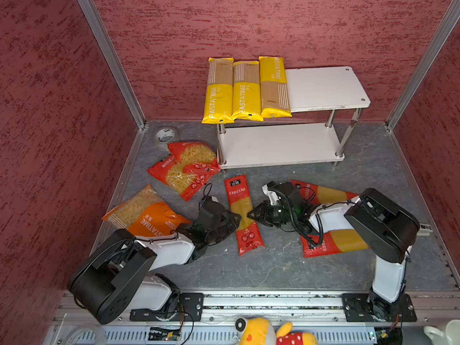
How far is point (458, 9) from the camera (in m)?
0.854
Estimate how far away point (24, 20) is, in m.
0.637
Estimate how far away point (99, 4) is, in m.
0.864
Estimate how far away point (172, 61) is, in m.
1.017
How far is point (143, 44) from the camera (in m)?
0.971
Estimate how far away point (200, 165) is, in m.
0.961
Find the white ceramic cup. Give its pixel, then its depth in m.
(457, 340), 0.699 m
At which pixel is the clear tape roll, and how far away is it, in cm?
(81, 344), 70.0 cm
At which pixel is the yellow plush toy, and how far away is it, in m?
(258, 341), 0.642 m
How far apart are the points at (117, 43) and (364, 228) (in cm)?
101.3
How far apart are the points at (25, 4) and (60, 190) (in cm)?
48.5
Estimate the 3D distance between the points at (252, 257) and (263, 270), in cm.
5.4
